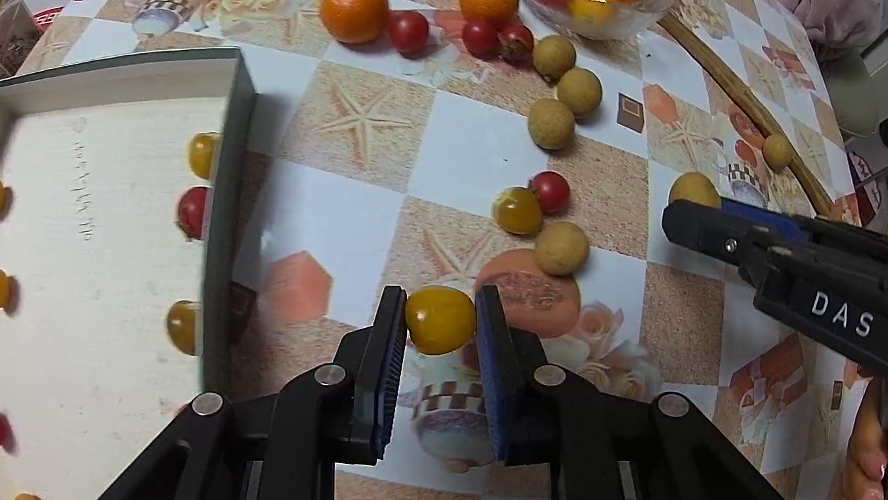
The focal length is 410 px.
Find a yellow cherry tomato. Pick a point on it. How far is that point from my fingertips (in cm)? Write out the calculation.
Where the fingertips would meet: pixel (440, 298), depth ≈ 13.1 cm
Yellow cherry tomato: pixel (441, 318), depth ≈ 11.1 cm
Ahead = object depth - fingertip depth = 11.1 - 13.1 = -2.0 cm
Right of the fingertips ≈ 0.0 cm
Down from the fingertips ≈ 0.1 cm
Total distance = √(ahead² + right² + down²) = √((-2.0)² + 0.0² + 0.1²) = 2.0 cm
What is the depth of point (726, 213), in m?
0.13
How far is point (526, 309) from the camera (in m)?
0.18
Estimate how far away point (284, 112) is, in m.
0.19
